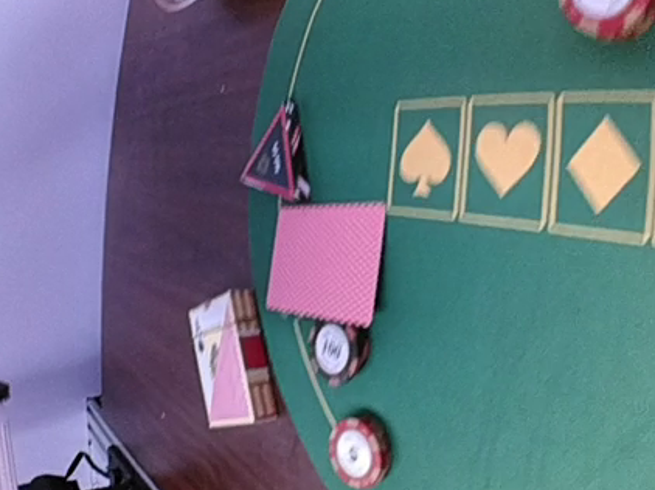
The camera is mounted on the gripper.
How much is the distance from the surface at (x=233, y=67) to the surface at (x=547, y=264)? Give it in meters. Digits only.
0.286
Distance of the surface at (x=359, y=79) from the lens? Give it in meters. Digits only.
0.285
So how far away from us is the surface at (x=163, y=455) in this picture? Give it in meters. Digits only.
0.493
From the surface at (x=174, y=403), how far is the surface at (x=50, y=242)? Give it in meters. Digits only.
0.311
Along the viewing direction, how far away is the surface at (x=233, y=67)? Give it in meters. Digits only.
0.389
